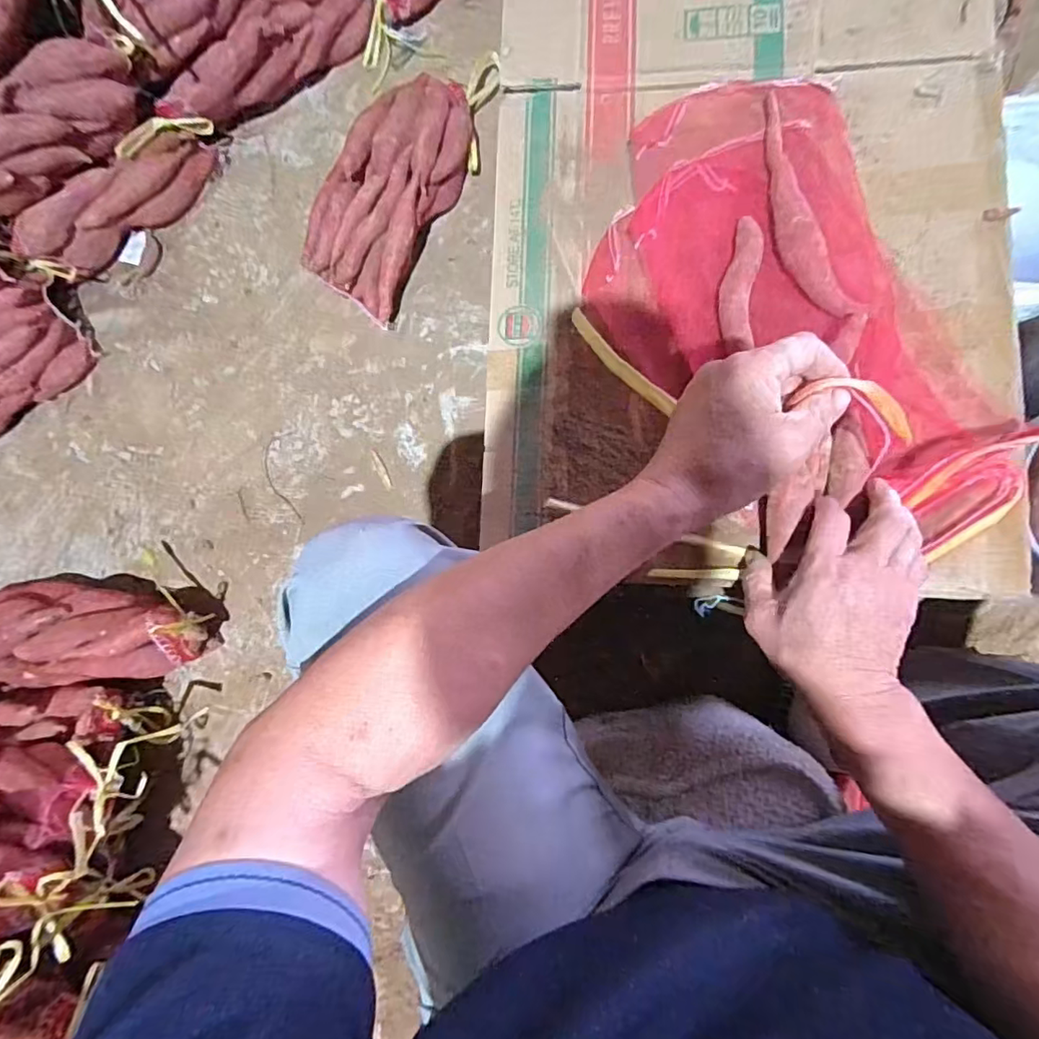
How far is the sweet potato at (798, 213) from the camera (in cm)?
46.9
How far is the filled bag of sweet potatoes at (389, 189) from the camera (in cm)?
83.5
